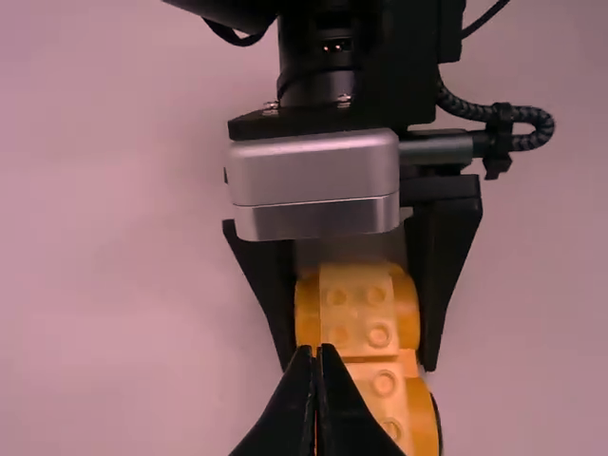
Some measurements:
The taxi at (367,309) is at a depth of 15.7 centimeters.
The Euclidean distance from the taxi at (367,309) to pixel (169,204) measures 14.9 centimeters.
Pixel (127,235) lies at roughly 22.8 centimeters from the camera.
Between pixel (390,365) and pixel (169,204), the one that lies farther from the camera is pixel (169,204).
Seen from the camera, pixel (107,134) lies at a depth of 27.2 centimeters.
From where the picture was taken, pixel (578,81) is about 26.6 centimeters away.
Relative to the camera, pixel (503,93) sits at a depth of 26.5 centimeters.
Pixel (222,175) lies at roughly 24.6 centimeters from the camera.
